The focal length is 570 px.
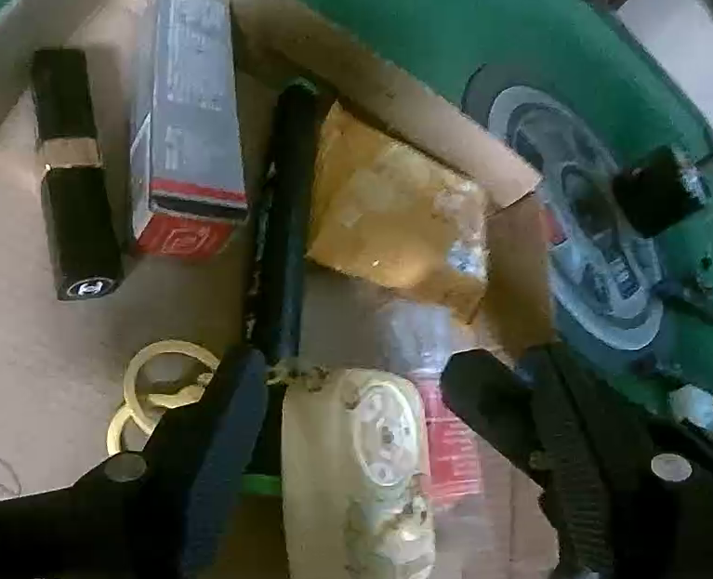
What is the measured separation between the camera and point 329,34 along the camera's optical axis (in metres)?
0.19

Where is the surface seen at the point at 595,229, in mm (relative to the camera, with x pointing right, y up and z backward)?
(148, 35, -333)

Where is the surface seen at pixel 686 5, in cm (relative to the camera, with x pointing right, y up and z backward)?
(115.5, 96.7, -157.4)

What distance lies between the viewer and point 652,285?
14.03 inches

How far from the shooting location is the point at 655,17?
5.503 feet

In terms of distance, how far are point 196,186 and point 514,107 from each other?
0.25m

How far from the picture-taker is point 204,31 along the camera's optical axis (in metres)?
0.16

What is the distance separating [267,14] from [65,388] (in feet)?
0.46

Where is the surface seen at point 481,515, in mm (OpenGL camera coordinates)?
(41, -78, -182)

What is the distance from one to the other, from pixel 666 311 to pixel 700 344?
0.196ft

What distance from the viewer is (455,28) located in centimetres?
32.7

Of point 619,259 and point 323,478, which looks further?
point 619,259

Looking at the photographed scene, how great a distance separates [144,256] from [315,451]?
6.9cm

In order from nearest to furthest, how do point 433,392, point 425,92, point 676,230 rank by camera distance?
point 433,392 < point 425,92 < point 676,230

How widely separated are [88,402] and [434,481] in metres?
0.10

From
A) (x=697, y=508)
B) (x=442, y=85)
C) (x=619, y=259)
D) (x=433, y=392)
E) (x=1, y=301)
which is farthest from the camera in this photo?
(x=619, y=259)

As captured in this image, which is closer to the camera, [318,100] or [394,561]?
[394,561]

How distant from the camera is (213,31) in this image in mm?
159

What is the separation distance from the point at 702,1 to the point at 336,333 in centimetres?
204.5

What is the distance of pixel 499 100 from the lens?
32.1cm

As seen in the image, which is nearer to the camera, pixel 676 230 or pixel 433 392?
pixel 433 392

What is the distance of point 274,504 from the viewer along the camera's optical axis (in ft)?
0.47

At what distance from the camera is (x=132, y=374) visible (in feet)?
0.43
